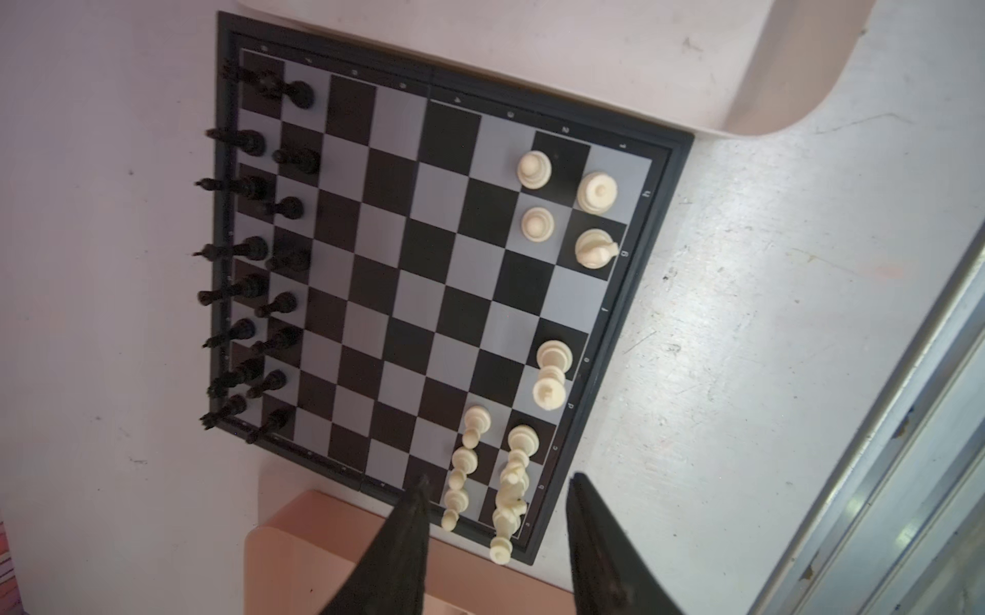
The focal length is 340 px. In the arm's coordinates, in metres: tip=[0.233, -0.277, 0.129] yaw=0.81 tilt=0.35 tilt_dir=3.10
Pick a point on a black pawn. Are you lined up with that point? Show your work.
Black pawn: pixel (285, 302)
Where the gripper would land: (534, 363)
Gap right in the picture: about -0.151 m
Gap up in the picture: about 0.028 m
Picture right, in the arm's axes = (cos(yaw), sin(yaw)) = (cos(0.81), sin(0.81)) = (0.689, 0.724)
Picture up, in the arm's axes = (-sin(yaw), cos(yaw)) = (-0.724, 0.689)
Move = gap right * picture right + gap up * picture up = -0.151 * (0.689, 0.724) + 0.028 * (-0.724, 0.689) = (-0.124, -0.090) m
New position = tip + move = (0.233, -0.277) + (-0.124, -0.090) = (0.109, -0.367) m
Distance to move = sqrt((-0.124)^2 + (-0.090)^2) = 0.153 m
Lined up (within 0.02 m)? 0.153 >= 0.02, so no
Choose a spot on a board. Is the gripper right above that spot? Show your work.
Board: pixel (432, 298)
Where the gripper would land: (534, 363)
Gap right in the picture: about -0.058 m
Gap up in the picture: about 0.033 m
Picture right, in the arm's axes = (cos(yaw), sin(yaw)) = (cos(0.81), sin(0.81)) = (0.689, 0.724)
Picture up, in the arm's axes = (-sin(yaw), cos(yaw)) = (-0.724, 0.689)
Move = gap right * picture right + gap up * picture up = -0.058 * (0.689, 0.724) + 0.033 * (-0.724, 0.689) = (-0.064, -0.019) m
New position = tip + move = (0.233, -0.277) + (-0.064, -0.019) = (0.169, -0.296) m
Distance to move = sqrt((-0.064)^2 + (-0.019)^2) = 0.067 m
Lined up (within 0.02 m)? 0.067 >= 0.02, so no
